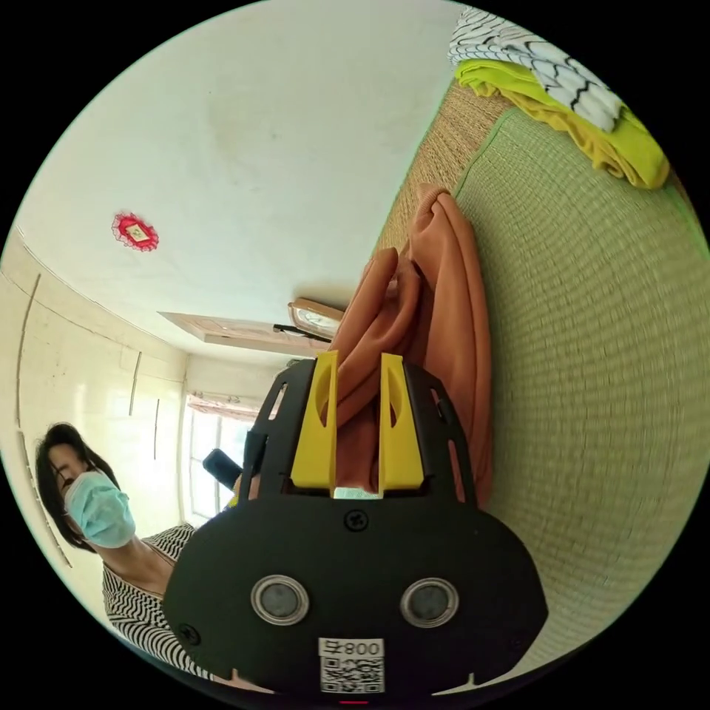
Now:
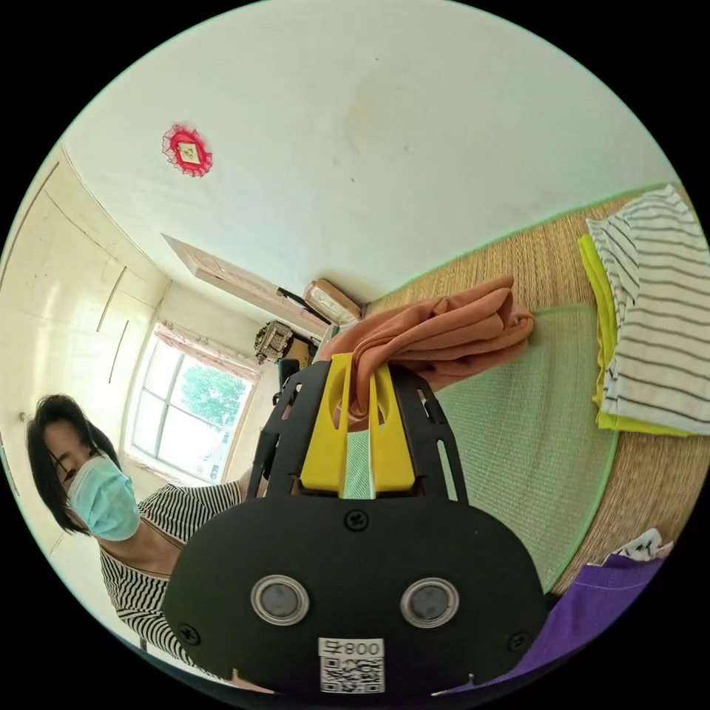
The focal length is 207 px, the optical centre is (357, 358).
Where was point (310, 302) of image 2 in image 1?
[303, 327]
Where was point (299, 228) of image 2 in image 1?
[249, 258]
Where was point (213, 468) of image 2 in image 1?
hidden
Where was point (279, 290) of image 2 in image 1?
[274, 327]
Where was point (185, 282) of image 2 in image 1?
[201, 351]
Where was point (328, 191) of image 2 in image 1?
[246, 211]
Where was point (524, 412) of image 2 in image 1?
[509, 303]
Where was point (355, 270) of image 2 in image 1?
[317, 275]
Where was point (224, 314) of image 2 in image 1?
[246, 370]
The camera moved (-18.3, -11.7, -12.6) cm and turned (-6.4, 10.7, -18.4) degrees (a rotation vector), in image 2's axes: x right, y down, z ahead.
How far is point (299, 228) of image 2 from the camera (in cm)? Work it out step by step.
Match in image 1: (249, 258)
Lens distortion: too large to triangulate
Depth ≈ 75.1 cm
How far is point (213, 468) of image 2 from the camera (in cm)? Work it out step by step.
Match in image 1: hidden, so can't triangulate
Depth ≈ 289.0 cm
